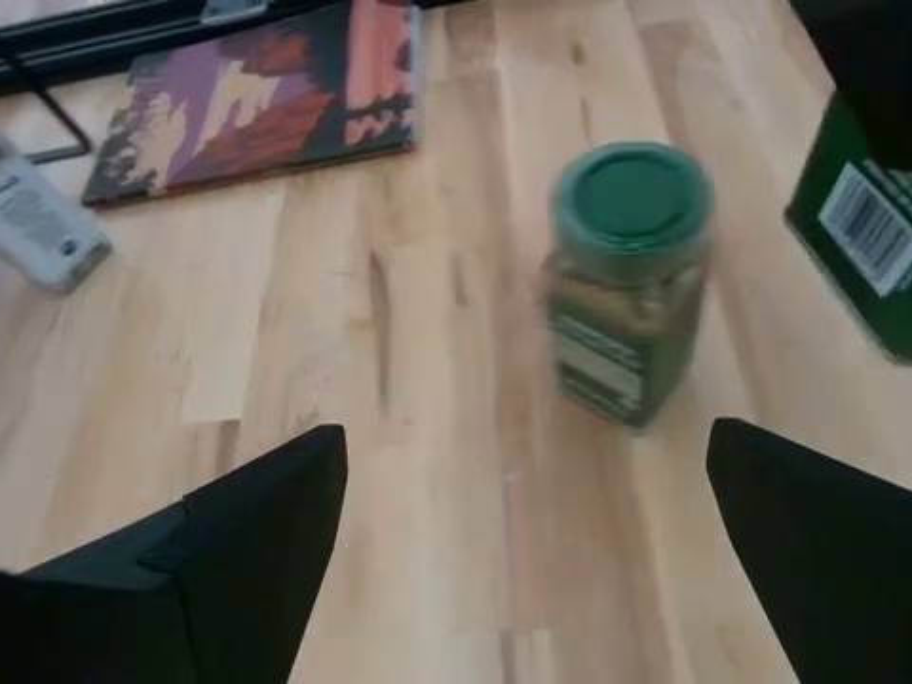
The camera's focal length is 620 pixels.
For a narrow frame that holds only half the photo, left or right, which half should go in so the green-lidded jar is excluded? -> left
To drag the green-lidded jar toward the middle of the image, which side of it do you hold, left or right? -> left
